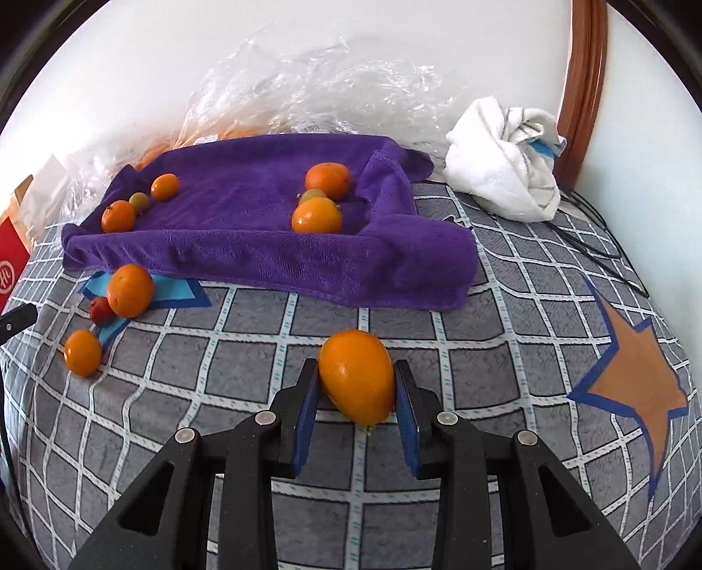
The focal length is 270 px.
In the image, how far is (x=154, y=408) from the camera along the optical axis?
0.107m

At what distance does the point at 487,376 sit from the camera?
0.411ft

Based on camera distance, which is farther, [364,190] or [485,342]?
[364,190]

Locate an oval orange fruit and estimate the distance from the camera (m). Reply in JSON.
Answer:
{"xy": [357, 375], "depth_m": 0.098}

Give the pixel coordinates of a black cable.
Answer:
(592,250)

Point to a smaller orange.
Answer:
(81, 352)

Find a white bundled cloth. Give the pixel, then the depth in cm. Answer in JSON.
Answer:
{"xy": [505, 172], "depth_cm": 19.5}

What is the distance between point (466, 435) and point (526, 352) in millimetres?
92

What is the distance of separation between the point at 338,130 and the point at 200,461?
0.354 metres

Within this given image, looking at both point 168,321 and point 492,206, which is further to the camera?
point 492,206

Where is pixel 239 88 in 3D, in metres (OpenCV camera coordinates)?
(-0.185, -0.333, 0.301)

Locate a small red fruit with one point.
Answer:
[100,310]

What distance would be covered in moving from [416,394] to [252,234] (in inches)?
4.75

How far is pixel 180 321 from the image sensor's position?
0.483 ft

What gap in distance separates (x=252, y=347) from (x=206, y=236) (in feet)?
0.244

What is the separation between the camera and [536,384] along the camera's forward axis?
0.116m

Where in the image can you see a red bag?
(9,263)

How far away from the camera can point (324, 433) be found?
11.0 centimetres

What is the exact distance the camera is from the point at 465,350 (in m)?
0.136

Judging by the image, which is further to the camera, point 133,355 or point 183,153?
point 183,153

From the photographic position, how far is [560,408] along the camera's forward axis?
0.348 feet

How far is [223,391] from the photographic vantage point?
121 millimetres

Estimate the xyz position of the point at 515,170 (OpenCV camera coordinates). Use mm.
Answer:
(145, -116, 194)
